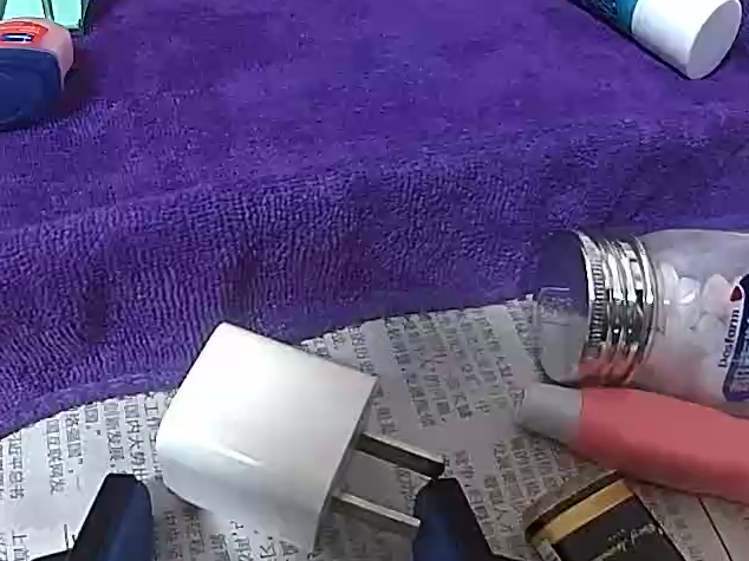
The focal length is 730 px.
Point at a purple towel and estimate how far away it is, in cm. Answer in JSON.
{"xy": [331, 110], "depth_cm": 19.4}
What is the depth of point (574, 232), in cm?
13.4
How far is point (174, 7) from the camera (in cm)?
23.0
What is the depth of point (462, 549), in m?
0.09
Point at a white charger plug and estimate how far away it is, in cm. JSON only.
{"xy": [259, 430], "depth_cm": 11.2}
